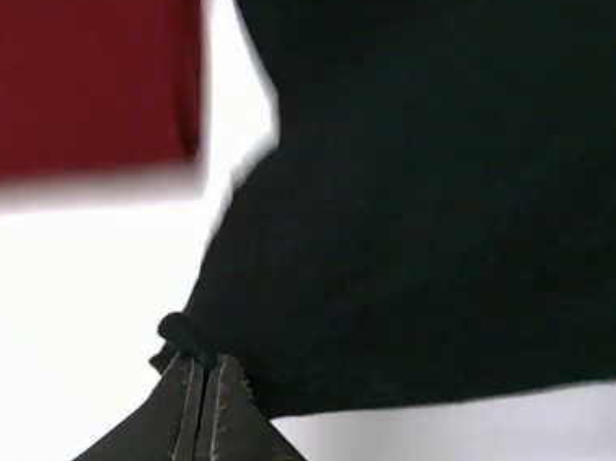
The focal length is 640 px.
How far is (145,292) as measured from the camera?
39.0 centimetres

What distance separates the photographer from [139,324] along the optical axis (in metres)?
0.386

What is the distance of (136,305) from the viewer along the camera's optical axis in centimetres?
38.9

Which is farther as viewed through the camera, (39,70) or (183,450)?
(39,70)

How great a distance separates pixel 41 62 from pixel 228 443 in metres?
0.388

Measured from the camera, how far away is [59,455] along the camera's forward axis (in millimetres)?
377

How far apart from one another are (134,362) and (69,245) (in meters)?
0.090

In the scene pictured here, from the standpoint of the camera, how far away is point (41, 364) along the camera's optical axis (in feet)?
1.283

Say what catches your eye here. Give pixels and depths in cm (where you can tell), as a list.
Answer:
- black t-shirt (507, 145)
- blurred red rectangle (35, 56): 41.3 cm

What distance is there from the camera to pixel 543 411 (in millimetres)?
343

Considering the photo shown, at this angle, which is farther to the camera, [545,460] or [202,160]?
[202,160]

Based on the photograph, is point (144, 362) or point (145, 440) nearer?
point (145, 440)

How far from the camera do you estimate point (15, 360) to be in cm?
39.4

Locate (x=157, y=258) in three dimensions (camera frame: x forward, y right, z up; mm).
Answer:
(393, -94, -17)

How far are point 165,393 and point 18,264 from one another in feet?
1.119

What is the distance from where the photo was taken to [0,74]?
1.362ft

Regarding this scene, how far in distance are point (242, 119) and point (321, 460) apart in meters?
0.209

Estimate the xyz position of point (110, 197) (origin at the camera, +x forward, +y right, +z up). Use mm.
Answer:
(406, -128, 21)
